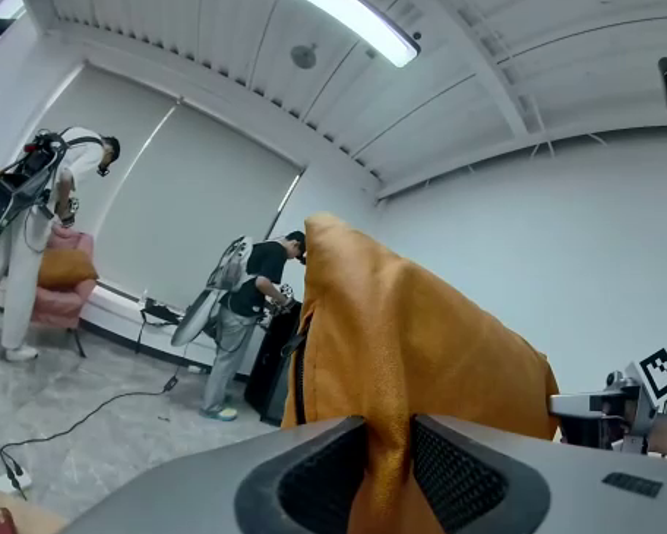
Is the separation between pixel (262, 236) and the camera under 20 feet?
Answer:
yes
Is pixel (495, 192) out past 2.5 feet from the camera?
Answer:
yes
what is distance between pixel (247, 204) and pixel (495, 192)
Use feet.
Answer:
7.9 feet
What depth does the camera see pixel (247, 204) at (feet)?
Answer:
8.1 feet
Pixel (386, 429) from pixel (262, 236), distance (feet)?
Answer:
8.6 feet
